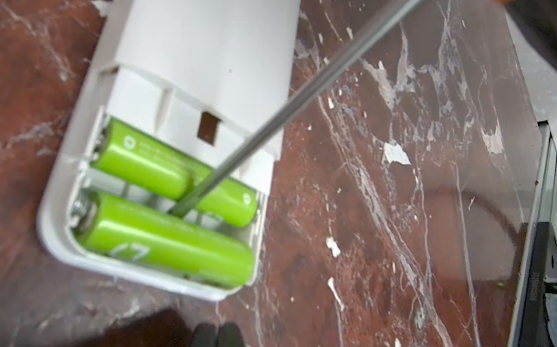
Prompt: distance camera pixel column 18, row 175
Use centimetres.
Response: Roughly 7.2 centimetres from the viewpoint.

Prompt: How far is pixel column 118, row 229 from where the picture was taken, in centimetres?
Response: Estimated at 7.6 centimetres.

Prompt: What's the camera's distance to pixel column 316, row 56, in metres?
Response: It's 0.162 metres away.

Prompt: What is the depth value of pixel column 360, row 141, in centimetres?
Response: It's 18.1 centimetres away.

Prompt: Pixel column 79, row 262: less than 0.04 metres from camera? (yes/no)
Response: No.

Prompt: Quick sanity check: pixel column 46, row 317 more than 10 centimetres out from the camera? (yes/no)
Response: No.

